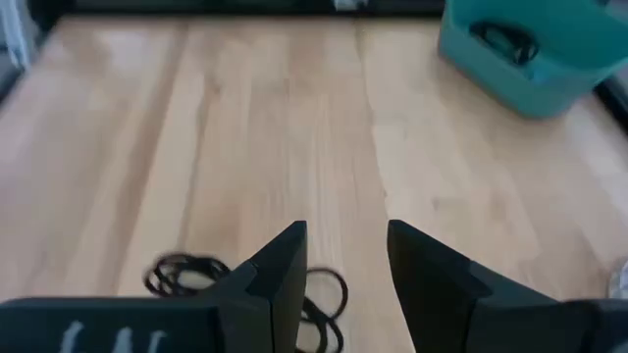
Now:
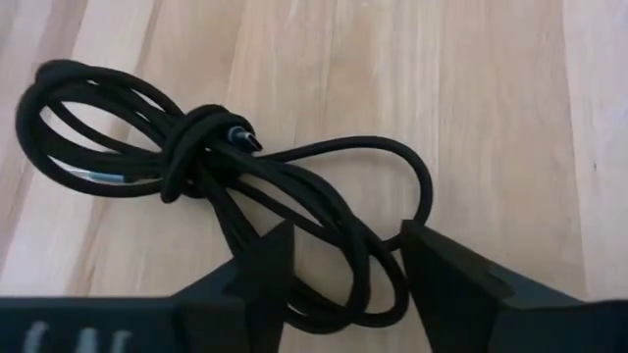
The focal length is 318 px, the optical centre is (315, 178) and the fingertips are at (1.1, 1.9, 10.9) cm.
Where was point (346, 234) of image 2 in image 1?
[317, 322]
